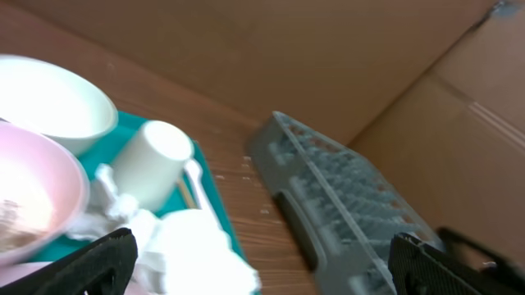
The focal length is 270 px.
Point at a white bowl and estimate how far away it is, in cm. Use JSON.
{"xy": [53, 103], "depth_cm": 29.7}
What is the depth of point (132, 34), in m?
0.511
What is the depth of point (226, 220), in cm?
35.5
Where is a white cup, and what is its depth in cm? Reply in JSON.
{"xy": [153, 156], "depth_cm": 25.5}
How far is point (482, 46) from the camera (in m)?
0.847
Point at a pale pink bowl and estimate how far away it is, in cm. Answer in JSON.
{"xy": [31, 152], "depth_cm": 21.5}
